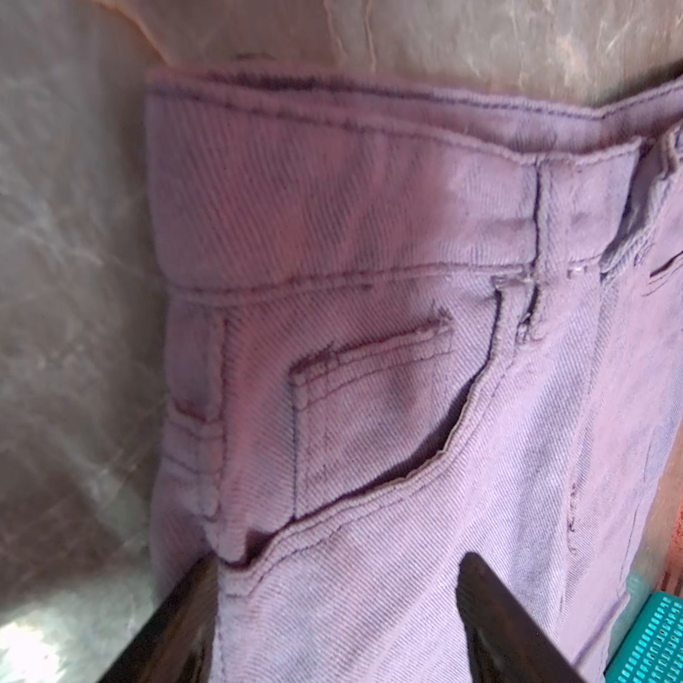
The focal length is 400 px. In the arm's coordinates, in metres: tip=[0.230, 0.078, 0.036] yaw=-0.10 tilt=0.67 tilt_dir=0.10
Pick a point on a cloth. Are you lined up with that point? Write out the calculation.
Cloth: pixel (436, 261)
Where the gripper would land, going straight down: (300, 528)
Offset right in the picture ≈ 0.045 m
Offset up in the picture ≈ 0.064 m
Picture right, in the arm's axes = (cos(yaw), sin(yaw)) = (cos(-0.10), sin(-0.10)) = (0.995, -0.100)
Picture up, in the arm's axes = (-sin(yaw), cos(yaw)) = (0.100, 0.995)
Move = offset right * picture right + offset up * picture up = 0.045 * (0.995, -0.100) + 0.064 * (0.100, 0.995) = (0.051, 0.059) m
New position = tip + move = (0.230, 0.078) + (0.051, 0.059) = (0.281, 0.137) m
Distance to move = sqrt(0.051^2 + 0.059^2) = 0.078 m
Lined up (within 0.02 m)? 0.078 >= 0.02, so no
